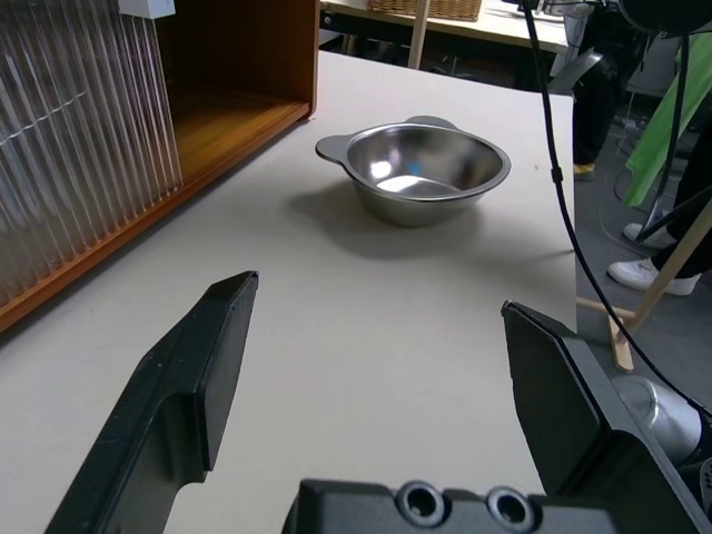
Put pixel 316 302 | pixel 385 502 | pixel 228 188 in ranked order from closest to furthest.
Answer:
1. pixel 385 502
2. pixel 316 302
3. pixel 228 188

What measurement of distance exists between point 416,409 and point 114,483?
176 millimetres

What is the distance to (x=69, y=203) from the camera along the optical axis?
0.764ft

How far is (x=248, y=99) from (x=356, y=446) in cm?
37.5

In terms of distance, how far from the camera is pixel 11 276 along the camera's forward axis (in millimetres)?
219

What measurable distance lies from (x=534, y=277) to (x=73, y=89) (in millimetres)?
294

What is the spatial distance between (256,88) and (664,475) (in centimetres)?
47.9

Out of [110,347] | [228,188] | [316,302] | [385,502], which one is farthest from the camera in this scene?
[228,188]

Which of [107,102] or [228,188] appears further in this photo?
[228,188]

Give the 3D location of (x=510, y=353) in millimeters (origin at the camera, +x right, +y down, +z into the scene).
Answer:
(38, 21, 108)

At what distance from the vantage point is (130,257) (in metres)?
0.28

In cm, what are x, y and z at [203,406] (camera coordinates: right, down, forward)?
(-2.4, 2.2, 6.9)

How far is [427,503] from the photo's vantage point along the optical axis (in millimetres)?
60

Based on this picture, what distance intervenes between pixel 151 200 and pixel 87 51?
0.318ft

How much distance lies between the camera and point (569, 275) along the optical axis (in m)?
0.31

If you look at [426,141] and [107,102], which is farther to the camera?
[426,141]

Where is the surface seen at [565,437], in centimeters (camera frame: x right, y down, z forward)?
(3.8, 3.1, 8.0)

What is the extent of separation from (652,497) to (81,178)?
0.889ft

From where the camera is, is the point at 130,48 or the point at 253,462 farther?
the point at 130,48

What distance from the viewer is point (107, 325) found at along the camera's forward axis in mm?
241

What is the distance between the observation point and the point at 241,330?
96 millimetres

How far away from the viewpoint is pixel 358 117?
48.7 centimetres

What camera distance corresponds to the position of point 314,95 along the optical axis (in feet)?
1.48
